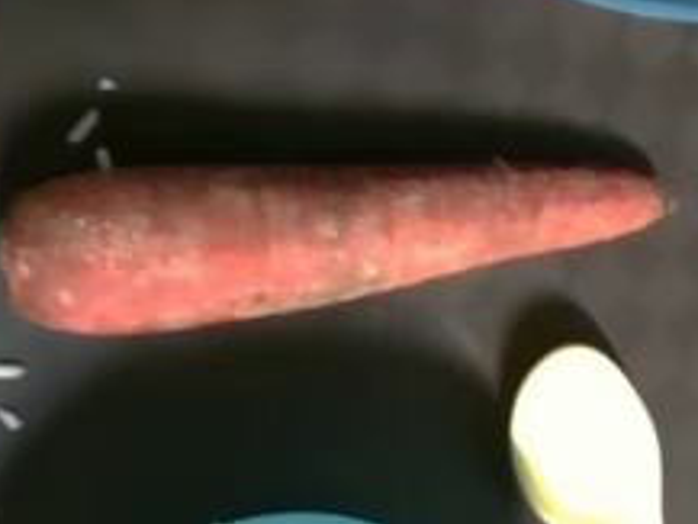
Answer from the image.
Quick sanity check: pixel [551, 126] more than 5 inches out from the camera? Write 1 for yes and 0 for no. 1
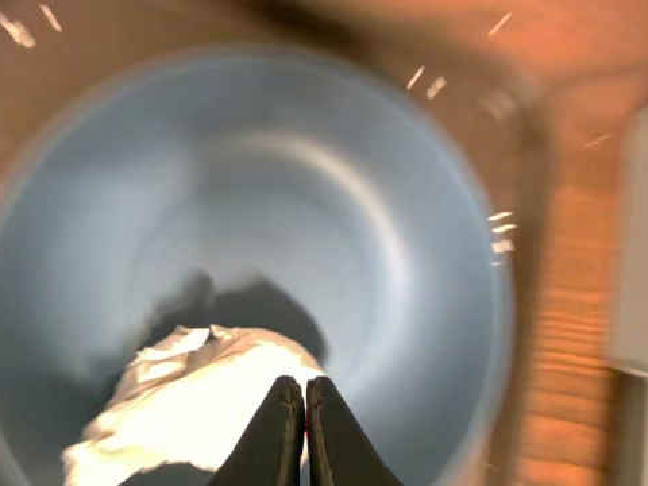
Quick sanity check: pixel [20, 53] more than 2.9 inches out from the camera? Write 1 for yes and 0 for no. 1
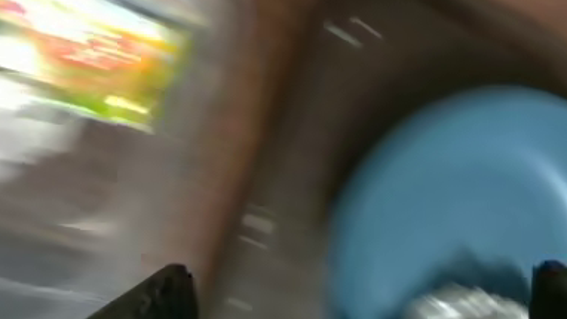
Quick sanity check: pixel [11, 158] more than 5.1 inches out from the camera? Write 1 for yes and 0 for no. 1
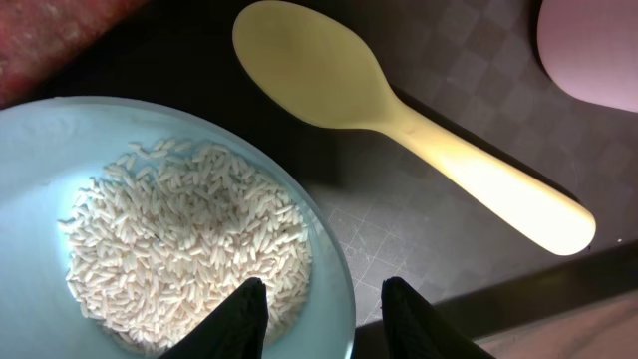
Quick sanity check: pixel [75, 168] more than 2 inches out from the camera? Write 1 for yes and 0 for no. 1
